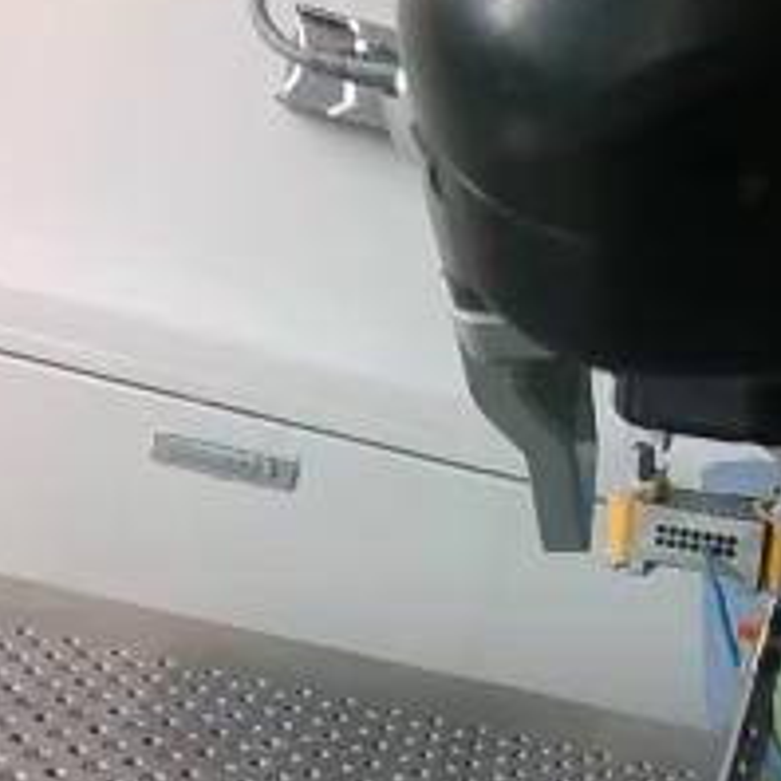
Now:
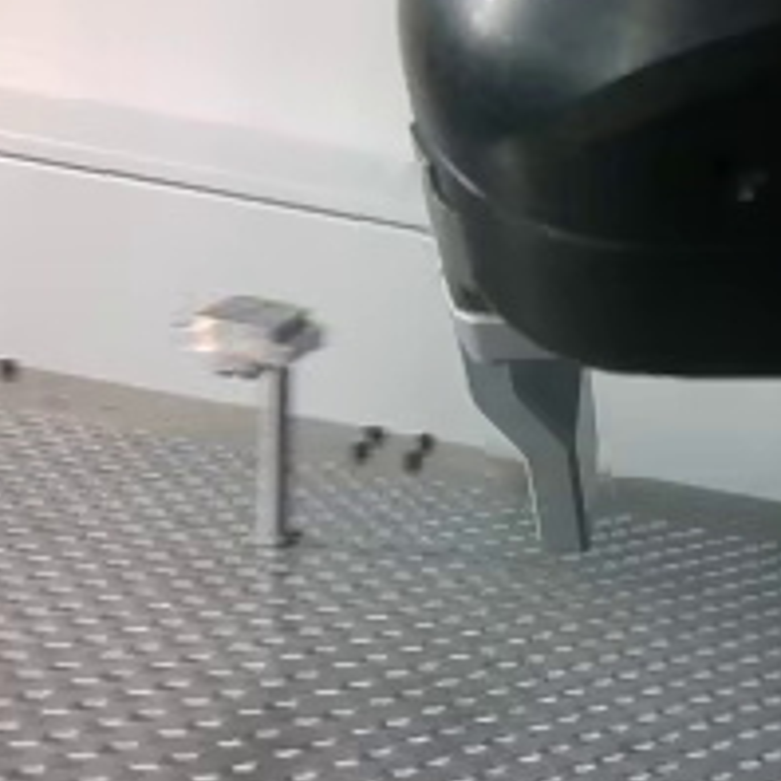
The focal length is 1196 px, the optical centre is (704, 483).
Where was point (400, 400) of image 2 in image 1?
[13, 558]
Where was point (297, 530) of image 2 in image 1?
out of view
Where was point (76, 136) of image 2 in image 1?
out of view
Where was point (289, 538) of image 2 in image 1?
out of view
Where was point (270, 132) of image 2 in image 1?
out of view
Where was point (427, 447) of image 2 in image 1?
out of view
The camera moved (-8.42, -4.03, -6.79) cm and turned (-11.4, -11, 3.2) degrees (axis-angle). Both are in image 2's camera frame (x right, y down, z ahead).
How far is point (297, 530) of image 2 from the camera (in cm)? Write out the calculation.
Same point in image 1: out of view, so can't triangulate
Depth by eye: about 56.6 cm
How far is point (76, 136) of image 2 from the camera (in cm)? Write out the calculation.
Same point in image 1: out of view, so can't triangulate
Depth by eye: about 113.4 cm
